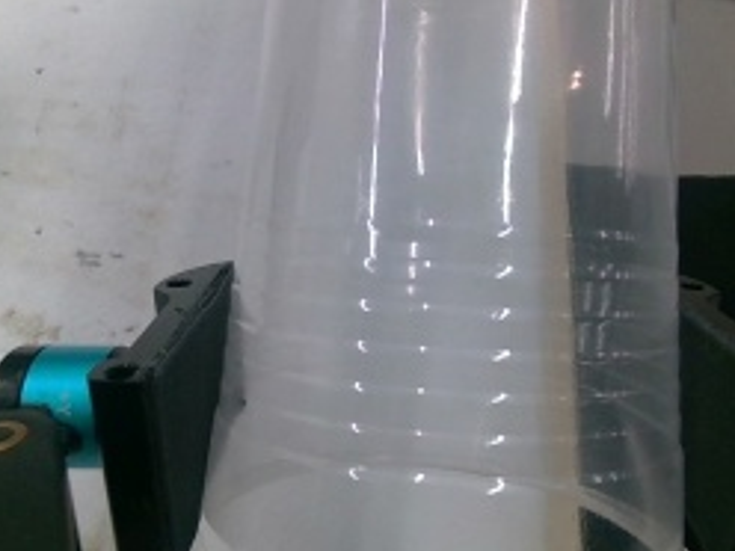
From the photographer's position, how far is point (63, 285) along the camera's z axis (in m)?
0.220

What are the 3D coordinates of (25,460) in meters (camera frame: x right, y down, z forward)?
(-0.034, 0.019, 0.063)

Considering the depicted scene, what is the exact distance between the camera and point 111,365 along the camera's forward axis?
7.3cm

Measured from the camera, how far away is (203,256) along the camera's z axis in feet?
0.752

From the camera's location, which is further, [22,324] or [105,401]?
[22,324]

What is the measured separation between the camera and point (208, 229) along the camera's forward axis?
0.234m

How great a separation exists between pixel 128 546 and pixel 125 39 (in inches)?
9.37

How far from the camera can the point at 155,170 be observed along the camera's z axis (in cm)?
24.2

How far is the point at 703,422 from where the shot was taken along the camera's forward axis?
0.080 metres

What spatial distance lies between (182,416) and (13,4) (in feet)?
0.849

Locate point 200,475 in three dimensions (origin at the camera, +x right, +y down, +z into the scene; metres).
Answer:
(-0.023, 0.027, 0.085)

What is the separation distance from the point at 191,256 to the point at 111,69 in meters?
0.090

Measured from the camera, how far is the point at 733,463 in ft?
0.246

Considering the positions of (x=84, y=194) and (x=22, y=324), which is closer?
(x=22, y=324)

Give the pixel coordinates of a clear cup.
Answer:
(454, 315)

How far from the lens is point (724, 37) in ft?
3.457
